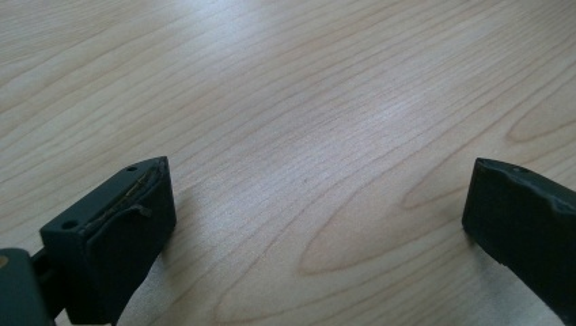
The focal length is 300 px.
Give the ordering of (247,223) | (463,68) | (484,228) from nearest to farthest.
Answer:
(484,228), (247,223), (463,68)

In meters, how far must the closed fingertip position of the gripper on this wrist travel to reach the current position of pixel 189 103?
0.054

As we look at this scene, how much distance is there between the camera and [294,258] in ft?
0.299

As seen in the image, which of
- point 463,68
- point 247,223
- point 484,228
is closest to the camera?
point 484,228

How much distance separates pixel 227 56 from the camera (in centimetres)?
12.4

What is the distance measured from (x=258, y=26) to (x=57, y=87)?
0.285 feet

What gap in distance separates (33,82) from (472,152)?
0.569 feet

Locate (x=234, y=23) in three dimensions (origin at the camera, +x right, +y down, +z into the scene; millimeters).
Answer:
(-24, -63, 132)

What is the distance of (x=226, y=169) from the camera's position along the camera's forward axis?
4.07 inches

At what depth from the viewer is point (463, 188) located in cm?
10.0

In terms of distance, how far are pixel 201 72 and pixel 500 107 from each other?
0.390ft

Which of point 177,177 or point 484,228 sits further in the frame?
point 177,177

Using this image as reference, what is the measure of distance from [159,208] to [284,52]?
83mm

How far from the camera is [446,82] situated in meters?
0.118

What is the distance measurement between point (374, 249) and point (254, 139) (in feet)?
0.182

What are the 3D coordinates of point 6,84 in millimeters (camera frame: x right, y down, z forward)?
(-115, -32, 119)

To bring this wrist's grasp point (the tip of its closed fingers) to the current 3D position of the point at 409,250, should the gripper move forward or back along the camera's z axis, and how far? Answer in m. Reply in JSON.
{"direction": "back", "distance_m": 0.020}

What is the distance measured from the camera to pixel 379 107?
0.113 m

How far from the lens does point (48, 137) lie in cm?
10.9

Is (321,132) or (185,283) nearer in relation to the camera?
(185,283)

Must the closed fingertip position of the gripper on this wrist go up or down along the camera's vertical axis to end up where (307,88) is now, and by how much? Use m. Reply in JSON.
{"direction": "up", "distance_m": 0.031}

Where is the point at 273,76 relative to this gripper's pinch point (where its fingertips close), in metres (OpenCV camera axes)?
(-0.016, -0.037, 0.008)

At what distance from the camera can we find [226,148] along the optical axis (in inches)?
4.20

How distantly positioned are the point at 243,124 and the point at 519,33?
0.419ft

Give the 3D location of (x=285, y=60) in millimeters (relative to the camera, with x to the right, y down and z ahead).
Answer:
(-1, -43, 123)

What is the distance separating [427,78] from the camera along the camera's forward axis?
0.119 m
